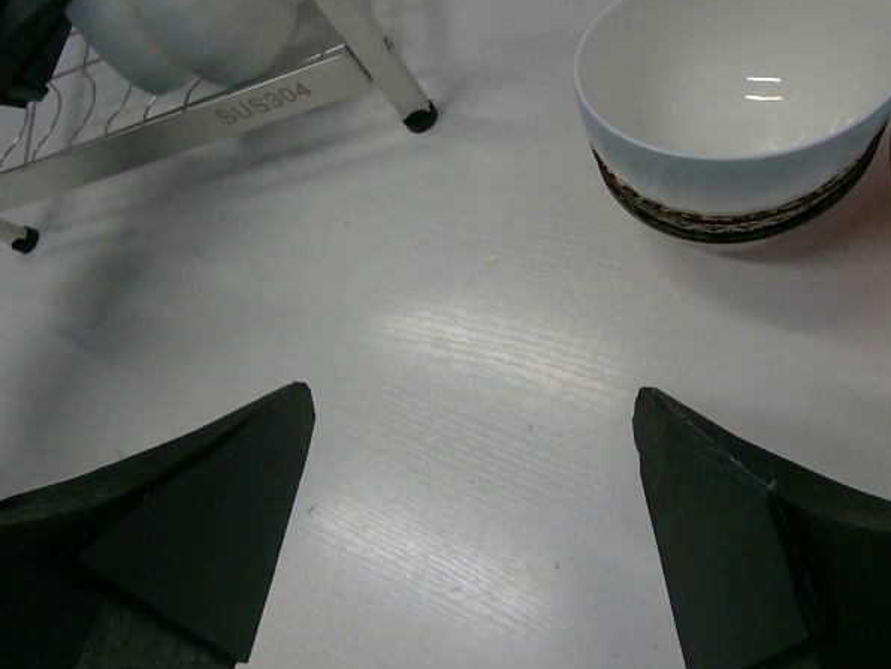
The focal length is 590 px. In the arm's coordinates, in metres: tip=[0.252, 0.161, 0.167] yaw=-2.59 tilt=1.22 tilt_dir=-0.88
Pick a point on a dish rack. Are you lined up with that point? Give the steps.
Dish rack: at (224, 120)
Where the gripper would land if lowered vertically: (599, 459)
Offset right in the picture ≈ -0.210 m
Offset up in the picture ≈ 0.208 m
Picture right, in the arm's axes = (cos(yaw), sin(yaw)) = (cos(-2.59), sin(-2.59)) = (-0.852, -0.524)
Picture up, in the arm's axes = (-sin(yaw), cos(yaw)) = (0.524, -0.852)
Move = offset right × picture right + offset up × picture up = -0.210 × (-0.852, -0.524) + 0.208 × (0.524, -0.852) = (0.288, -0.067) m
New position = tip + move = (0.252, 0.161) + (0.288, -0.067) = (0.540, 0.094) m
Length of the move = √(0.288² + (-0.067)²) = 0.296 m
Lined up (within 0.02 m)? 0.296 ≥ 0.02, so no
